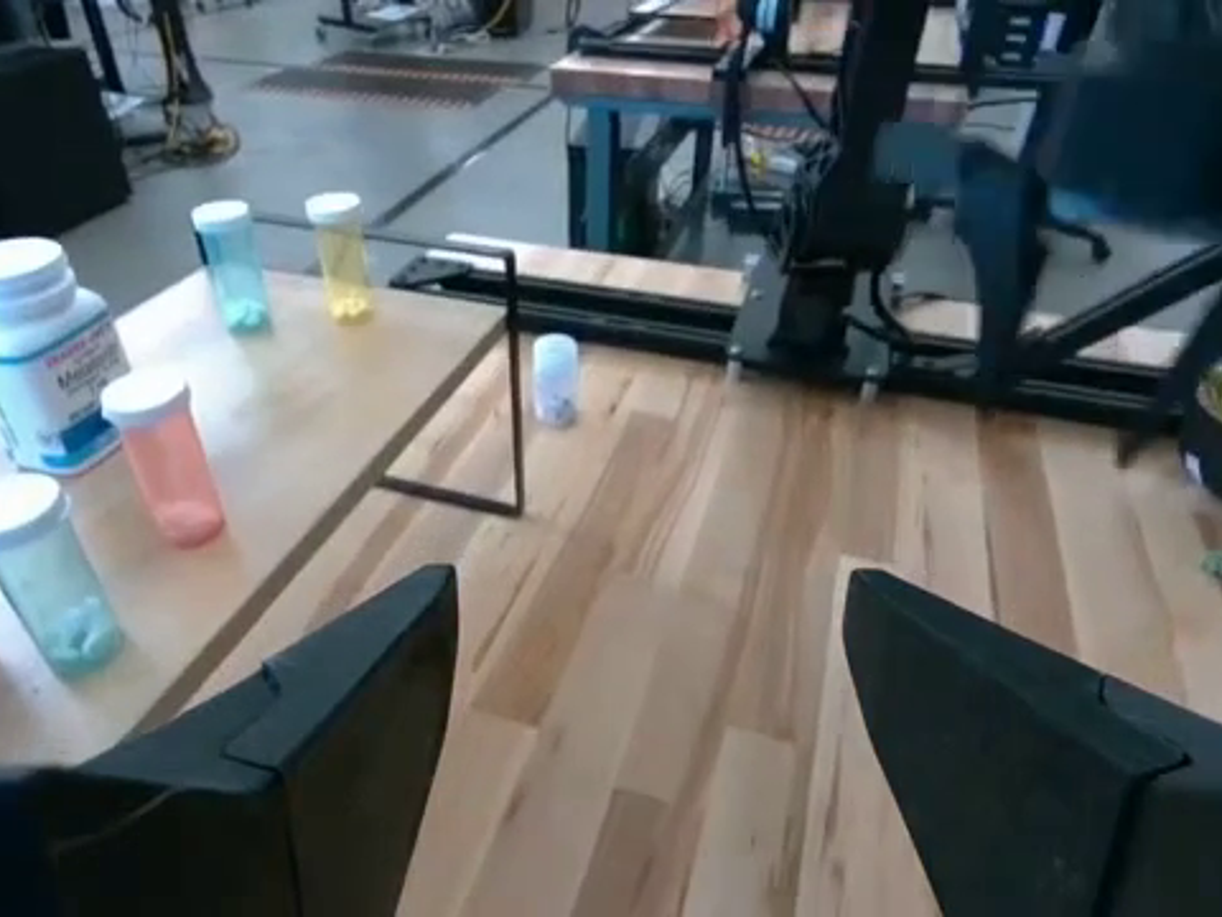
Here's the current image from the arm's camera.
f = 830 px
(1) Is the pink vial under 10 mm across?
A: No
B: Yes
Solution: A
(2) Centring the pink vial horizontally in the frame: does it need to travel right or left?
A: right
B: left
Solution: A
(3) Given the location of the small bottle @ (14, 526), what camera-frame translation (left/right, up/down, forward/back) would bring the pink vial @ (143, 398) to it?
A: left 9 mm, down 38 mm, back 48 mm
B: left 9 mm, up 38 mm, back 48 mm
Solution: A
